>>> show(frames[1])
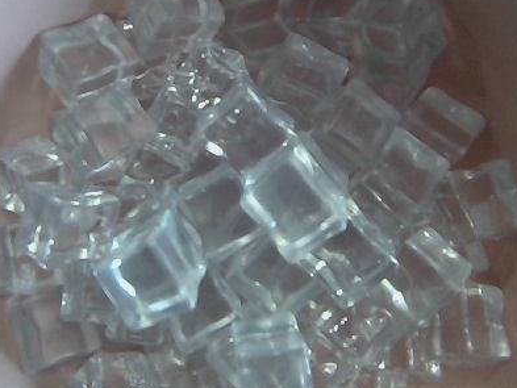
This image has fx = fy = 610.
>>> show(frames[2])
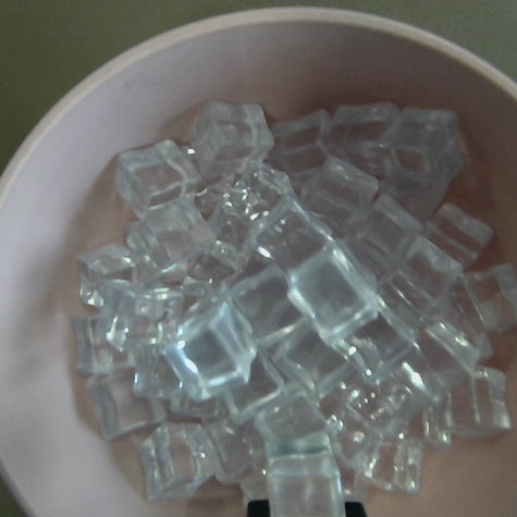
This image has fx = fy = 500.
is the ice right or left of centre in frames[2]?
Left

